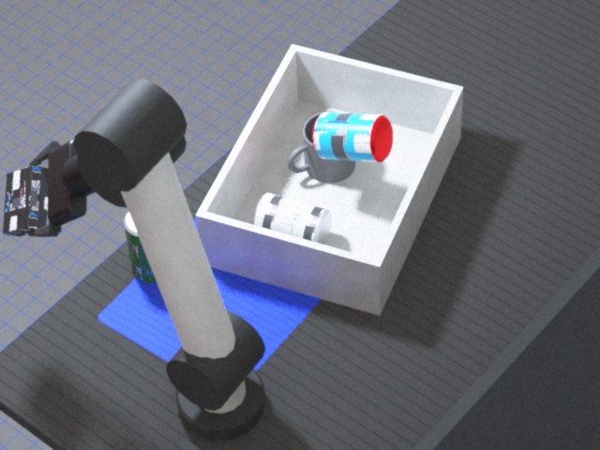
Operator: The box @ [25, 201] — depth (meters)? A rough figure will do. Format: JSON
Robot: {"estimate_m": 2.5}
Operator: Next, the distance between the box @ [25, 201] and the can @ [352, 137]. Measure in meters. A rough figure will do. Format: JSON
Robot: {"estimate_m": 0.5}
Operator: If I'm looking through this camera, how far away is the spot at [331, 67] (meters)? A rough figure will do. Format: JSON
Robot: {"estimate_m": 2.9}
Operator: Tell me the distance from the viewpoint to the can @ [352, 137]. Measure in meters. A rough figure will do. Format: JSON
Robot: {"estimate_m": 2.8}
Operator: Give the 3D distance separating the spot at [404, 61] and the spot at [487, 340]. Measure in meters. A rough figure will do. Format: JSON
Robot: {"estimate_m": 0.6}
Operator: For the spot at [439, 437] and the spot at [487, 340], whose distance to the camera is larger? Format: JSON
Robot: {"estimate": "spot at [487, 340]"}
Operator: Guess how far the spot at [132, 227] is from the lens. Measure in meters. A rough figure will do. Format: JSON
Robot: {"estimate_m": 2.7}
